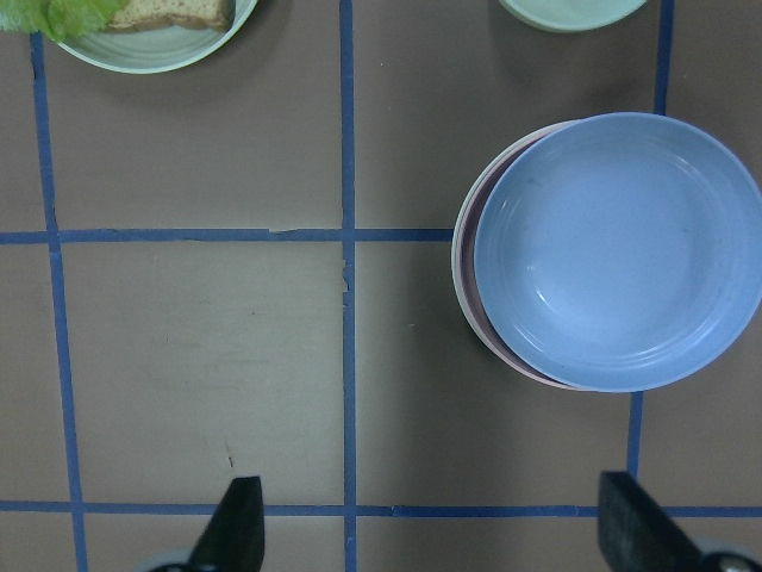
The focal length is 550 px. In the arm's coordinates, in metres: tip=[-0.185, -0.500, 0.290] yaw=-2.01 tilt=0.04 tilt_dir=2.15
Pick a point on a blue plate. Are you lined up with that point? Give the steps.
Blue plate: pixel (617, 250)
Where the gripper would land: (407, 305)
Offset right in the picture ≈ 0.167 m
Offset up in the picture ≈ 0.045 m
Picture right, in the arm's axes = (cos(yaw), sin(yaw)) = (cos(-2.01), sin(-2.01)) = (-0.425, -0.905)
Picture up, in the arm's axes = (-sin(yaw), cos(yaw)) = (0.905, -0.425)
Move = offset right * picture right + offset up * picture up = 0.167 * (-0.425, -0.905) + 0.045 * (0.905, -0.425) = (-0.030, -0.170) m
New position = tip + move = (-0.185, -0.500) + (-0.030, -0.170) = (-0.215, -0.670) m
Distance to move = sqrt((-0.030)^2 + (-0.170)^2) = 0.173 m
Lined up (within 0.02 m)? 0.173 >= 0.02, so no
